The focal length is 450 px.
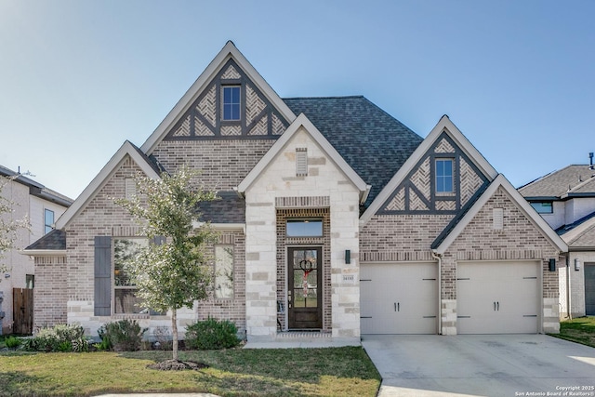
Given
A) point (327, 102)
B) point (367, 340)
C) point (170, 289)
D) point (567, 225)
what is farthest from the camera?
point (567, 225)

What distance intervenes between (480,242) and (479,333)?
2.74 metres

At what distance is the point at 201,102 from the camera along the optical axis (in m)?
14.1

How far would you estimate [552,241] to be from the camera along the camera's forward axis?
13328 mm

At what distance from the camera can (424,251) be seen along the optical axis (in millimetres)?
13703

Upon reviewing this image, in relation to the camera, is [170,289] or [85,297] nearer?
[170,289]

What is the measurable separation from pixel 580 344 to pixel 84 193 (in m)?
14.0

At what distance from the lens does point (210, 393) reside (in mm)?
7609

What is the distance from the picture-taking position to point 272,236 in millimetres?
12156

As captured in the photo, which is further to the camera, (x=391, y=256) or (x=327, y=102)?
(x=327, y=102)

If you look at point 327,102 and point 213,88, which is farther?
point 327,102

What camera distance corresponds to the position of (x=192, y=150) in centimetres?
1404

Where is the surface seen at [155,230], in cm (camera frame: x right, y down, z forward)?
(-294, 65, 938)

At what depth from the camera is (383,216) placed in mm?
13836

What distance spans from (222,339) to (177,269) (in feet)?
9.51

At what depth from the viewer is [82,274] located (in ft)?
41.5

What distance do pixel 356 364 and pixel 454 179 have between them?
279 inches

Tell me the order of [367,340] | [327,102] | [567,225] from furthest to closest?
[567,225] → [327,102] → [367,340]

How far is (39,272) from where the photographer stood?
1341 centimetres

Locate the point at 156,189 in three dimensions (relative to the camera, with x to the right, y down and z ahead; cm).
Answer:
(-298, -20, 959)

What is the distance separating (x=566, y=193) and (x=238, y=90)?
1657 centimetres

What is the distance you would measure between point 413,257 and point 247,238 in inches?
201

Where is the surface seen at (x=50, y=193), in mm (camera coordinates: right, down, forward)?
(-11445, -216, 21000)
